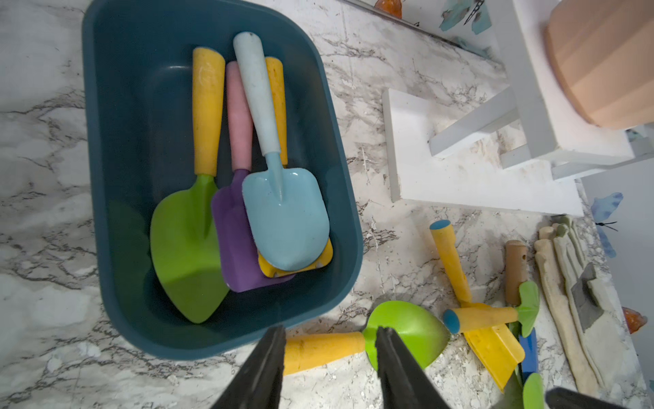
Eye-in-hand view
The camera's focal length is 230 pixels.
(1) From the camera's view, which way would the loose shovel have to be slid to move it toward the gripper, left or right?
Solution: left
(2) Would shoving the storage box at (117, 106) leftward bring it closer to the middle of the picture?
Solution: no
